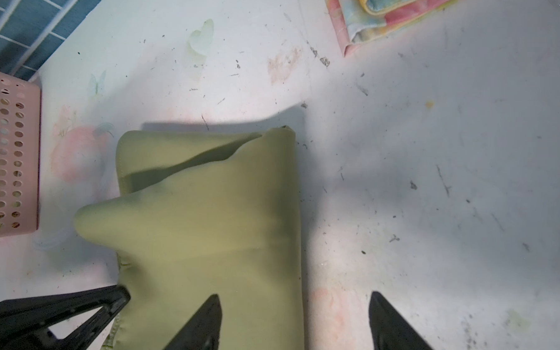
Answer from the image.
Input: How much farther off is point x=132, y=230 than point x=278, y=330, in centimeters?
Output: 3.6 centimeters.
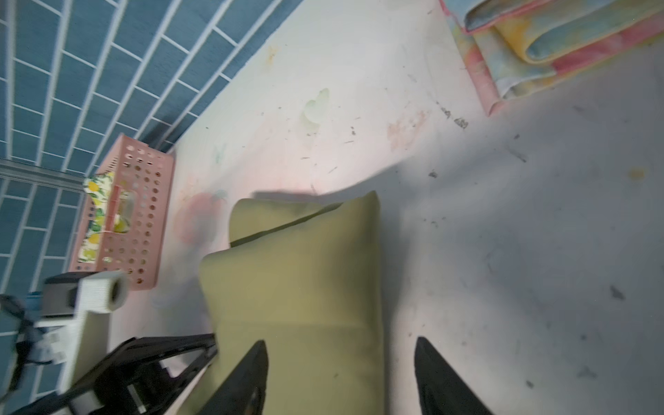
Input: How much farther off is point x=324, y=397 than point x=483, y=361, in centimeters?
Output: 3.1 centimeters.
